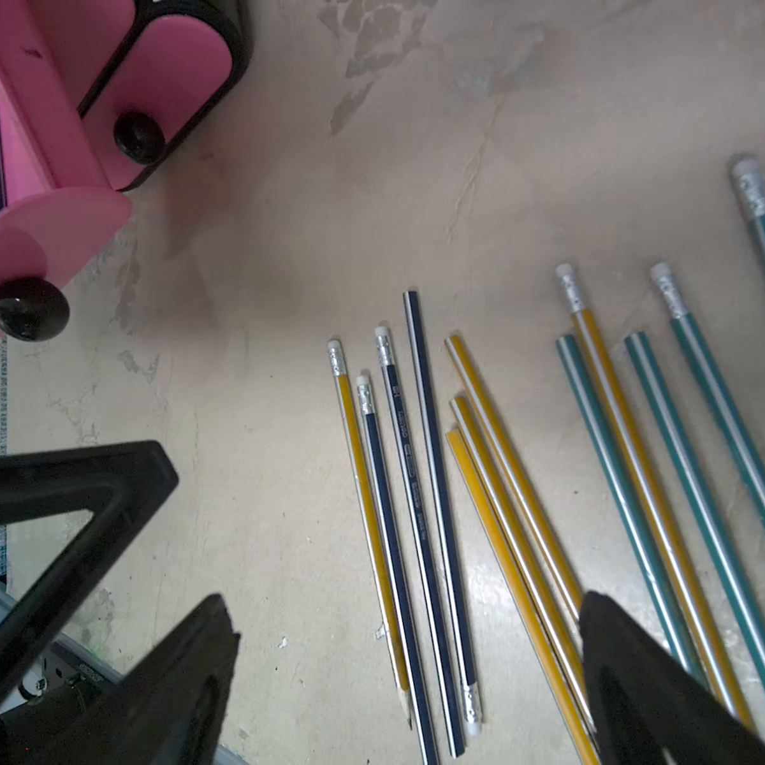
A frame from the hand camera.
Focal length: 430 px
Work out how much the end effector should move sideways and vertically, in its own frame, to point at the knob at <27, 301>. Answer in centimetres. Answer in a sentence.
The sideways and vertical offset from the gripper's axis to the knob at <27, 301> is 18.6 centimetres left and 2.6 centimetres up.
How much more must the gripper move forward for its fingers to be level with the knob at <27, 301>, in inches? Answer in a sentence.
The forward offset of the knob at <27, 301> from the gripper's fingertips along the gripper's axis is 5.5 inches.
